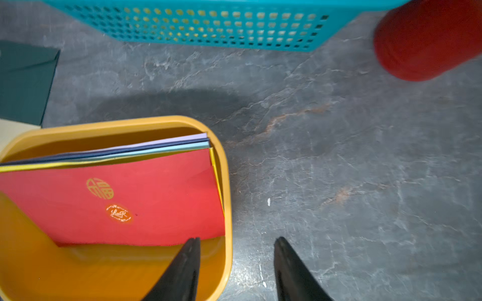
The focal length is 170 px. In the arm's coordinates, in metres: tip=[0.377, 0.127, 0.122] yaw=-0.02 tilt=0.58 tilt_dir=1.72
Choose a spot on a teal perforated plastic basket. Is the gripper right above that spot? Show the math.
Teal perforated plastic basket: pixel (256, 24)
Spot straight below the gripper: (248, 204)
Error right in the image ≈ 0.012 m
Error up in the image ≈ 0.167 m
Image right, in the arm's axes = (cos(yaw), sin(yaw)) = (cos(-0.02), sin(-0.02)) = (1.000, -0.020)
Image up, in the arm's axes = (-sin(yaw), cos(yaw)) = (0.020, 1.000)
Move = error right * image right + error up * image up = 0.012 * (1.000, -0.020) + 0.167 * (0.020, 1.000) = (0.015, 0.167) m
Target = tip + move = (0.377, 0.127) + (0.015, 0.167) = (0.392, 0.294) m
Distance to move = sqrt(0.015^2 + 0.167^2) = 0.168 m
Lined up (within 0.02 m)? 0.168 >= 0.02, so no
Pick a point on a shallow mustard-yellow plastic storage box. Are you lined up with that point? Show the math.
Shallow mustard-yellow plastic storage box: pixel (44, 272)
Spot straight below the gripper: (248, 204)
Error right in the image ≈ -0.227 m
Error up in the image ≈ -0.068 m
Image right, in the arm's axes = (cos(yaw), sin(yaw)) = (cos(-0.02), sin(-0.02)) = (1.000, -0.020)
Image up, in the arm's axes = (-sin(yaw), cos(yaw)) = (0.020, 1.000)
Move = error right * image right + error up * image up = -0.227 * (1.000, -0.020) + (-0.068) * (0.020, 1.000) = (-0.228, -0.063) m
Target = tip + move = (0.377, 0.127) + (-0.228, -0.063) = (0.149, 0.064) m
Distance to move = sqrt((-0.228)^2 + (-0.063)^2) = 0.237 m
Lined up (within 0.02 m)? 0.237 >= 0.02, so no
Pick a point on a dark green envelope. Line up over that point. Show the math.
Dark green envelope: pixel (39, 60)
Spot straight below the gripper: (248, 204)
Error right in the image ≈ -0.317 m
Error up in the image ≈ 0.194 m
Image right, in the arm's axes = (cos(yaw), sin(yaw)) = (cos(-0.02), sin(-0.02)) = (1.000, -0.020)
Image up, in the arm's axes = (-sin(yaw), cos(yaw)) = (0.020, 1.000)
Move = error right * image right + error up * image up = -0.317 * (1.000, -0.020) + 0.194 * (0.020, 1.000) = (-0.313, 0.200) m
Target = tip + move = (0.377, 0.127) + (-0.313, 0.200) = (0.064, 0.327) m
Distance to move = sqrt((-0.313)^2 + 0.200^2) = 0.371 m
Already lined up (within 0.02 m)? 0.371 >= 0.02, so no
